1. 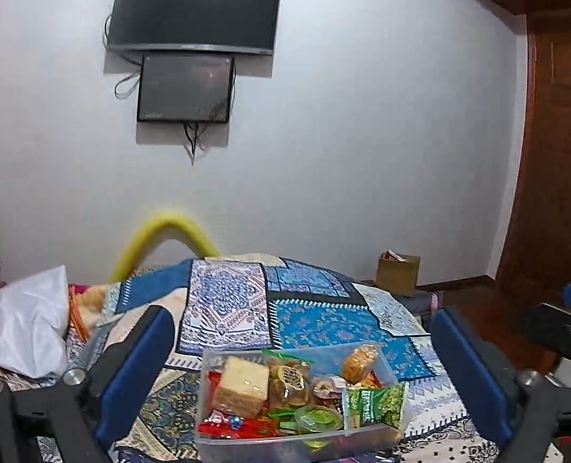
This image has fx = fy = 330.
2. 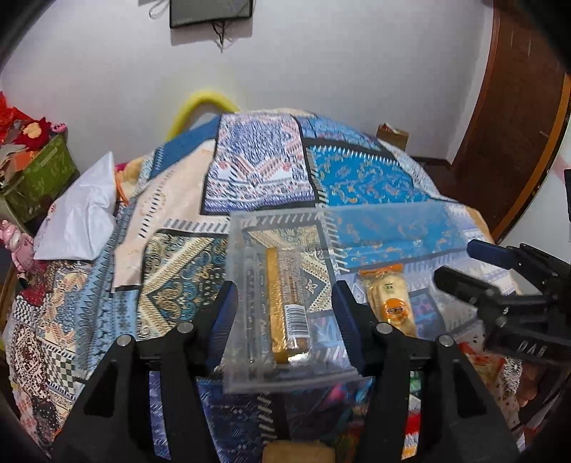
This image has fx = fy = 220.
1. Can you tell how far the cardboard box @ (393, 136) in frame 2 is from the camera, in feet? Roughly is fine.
4
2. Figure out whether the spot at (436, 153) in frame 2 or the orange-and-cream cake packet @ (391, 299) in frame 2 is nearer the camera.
orange-and-cream cake packet @ (391, 299) in frame 2
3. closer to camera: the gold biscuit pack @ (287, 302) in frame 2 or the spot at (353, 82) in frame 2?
gold biscuit pack @ (287, 302) in frame 2
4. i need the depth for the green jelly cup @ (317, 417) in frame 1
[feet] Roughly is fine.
1
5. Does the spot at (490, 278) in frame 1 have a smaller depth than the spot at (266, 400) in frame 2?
No
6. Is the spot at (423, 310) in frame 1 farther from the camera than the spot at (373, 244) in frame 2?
Yes
